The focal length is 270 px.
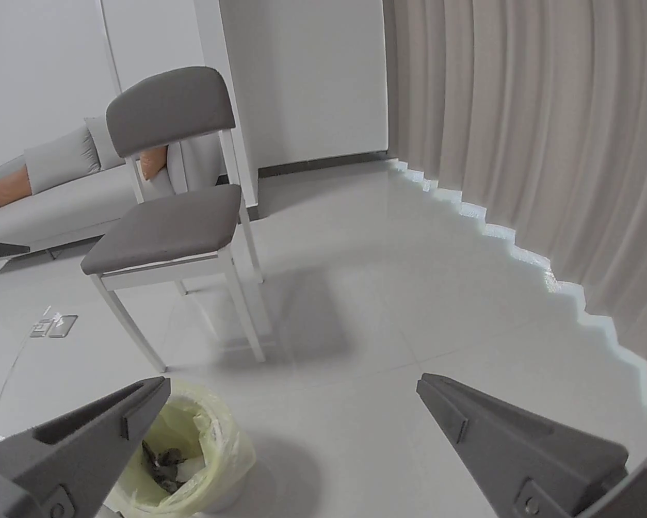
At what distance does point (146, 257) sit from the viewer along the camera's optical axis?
0.471 m

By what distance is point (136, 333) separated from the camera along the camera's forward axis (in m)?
0.621

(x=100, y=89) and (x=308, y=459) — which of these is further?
(x=100, y=89)

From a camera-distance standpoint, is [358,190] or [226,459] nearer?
[226,459]

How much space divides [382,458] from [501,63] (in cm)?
150.8

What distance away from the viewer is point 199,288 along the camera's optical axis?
104.6cm

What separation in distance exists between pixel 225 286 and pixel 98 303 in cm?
64.5

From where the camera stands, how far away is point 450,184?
59.09 inches

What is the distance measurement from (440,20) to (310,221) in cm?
135.1

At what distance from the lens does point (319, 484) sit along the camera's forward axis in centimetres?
48.9

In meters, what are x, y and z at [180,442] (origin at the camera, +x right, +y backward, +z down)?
(-0.280, -0.436, 0.382)

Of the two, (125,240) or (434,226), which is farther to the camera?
(434,226)

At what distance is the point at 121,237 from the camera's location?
0.531 metres

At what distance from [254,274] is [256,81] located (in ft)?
4.736

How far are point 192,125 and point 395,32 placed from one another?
1.766 m

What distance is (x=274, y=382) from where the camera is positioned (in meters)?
0.705

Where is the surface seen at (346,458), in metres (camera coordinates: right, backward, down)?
(0.063, -0.534, 0.456)

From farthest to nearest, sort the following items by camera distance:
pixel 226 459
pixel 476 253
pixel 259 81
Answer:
pixel 259 81 > pixel 476 253 > pixel 226 459

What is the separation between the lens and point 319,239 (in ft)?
4.203

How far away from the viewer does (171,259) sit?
48.5 centimetres

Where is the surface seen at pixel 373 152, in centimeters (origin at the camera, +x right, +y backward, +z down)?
(43.6, -215.5, -88.8)

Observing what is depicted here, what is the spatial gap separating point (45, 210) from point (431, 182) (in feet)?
8.135

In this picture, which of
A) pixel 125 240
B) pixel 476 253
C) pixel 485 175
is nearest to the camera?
pixel 125 240
